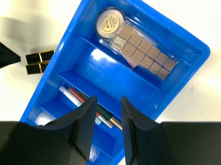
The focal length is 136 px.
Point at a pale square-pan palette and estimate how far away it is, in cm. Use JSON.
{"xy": [145, 49], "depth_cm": 23.8}
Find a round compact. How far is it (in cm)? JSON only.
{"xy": [109, 24], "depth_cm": 24.2}
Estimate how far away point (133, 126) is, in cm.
7.1
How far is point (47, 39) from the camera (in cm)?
30.7
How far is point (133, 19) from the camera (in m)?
0.255
